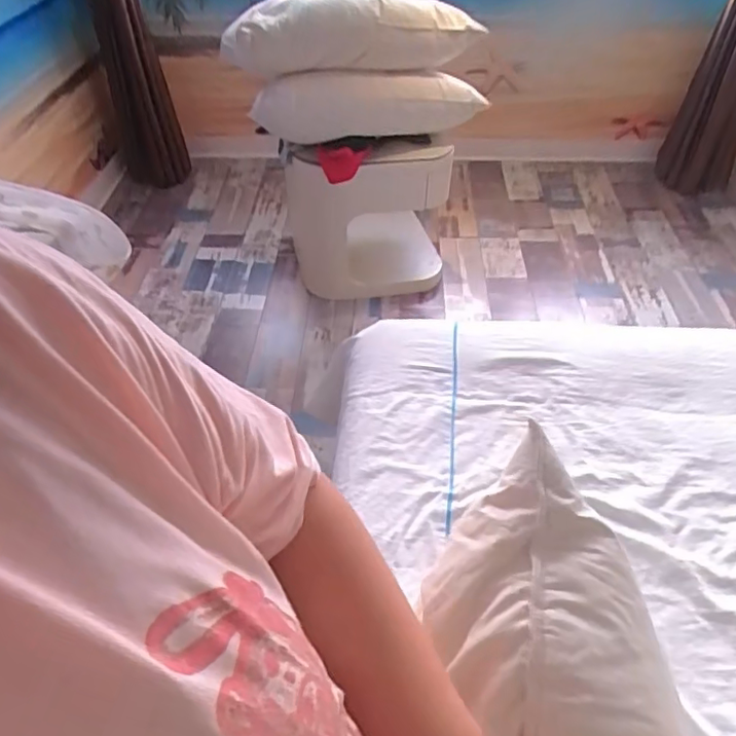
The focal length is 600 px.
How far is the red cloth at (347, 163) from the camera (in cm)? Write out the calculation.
Edge pixels: (317, 153), (369, 153)
Actual span ≈ 15.1 cm
Span in pixels = 369 - 317 = 52 px
Depth = focal length × actual span / span in pixels = 600 × 15.1 / 52 = 174.2 cm
